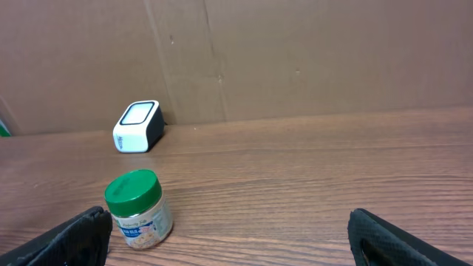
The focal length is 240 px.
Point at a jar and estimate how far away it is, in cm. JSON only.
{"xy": [135, 199], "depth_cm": 27.9}
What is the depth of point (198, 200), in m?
0.383
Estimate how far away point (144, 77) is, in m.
0.651
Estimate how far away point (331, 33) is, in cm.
51.9
